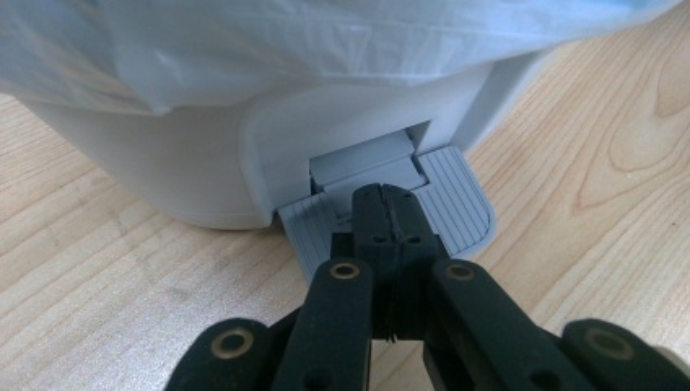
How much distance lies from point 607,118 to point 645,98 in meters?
0.03

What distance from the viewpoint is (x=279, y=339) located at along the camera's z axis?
0.202 feet

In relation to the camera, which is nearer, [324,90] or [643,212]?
[324,90]

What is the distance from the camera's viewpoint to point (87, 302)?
11.1cm

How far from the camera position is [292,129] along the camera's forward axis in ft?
0.22

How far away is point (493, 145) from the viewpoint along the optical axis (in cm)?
15.0

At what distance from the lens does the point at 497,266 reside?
0.13 m

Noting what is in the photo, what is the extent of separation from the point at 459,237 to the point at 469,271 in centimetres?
2.9

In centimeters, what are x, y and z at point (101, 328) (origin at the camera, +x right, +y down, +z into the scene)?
(-7.5, 4.1, 10.8)

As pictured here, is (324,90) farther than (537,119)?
No

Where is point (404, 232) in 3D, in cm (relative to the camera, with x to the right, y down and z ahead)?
(1.4, 0.8, 8.2)

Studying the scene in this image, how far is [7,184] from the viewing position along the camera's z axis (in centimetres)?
12.6

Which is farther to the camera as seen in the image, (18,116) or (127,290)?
(18,116)

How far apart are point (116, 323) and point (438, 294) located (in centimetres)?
10.0

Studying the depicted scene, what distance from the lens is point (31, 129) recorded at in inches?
5.38

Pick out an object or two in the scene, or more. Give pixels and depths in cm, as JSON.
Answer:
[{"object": "grey pedal", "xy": [462, 206], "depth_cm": 10.4}]

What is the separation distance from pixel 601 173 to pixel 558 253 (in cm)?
4.6

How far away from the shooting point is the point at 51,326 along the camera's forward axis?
0.11 metres
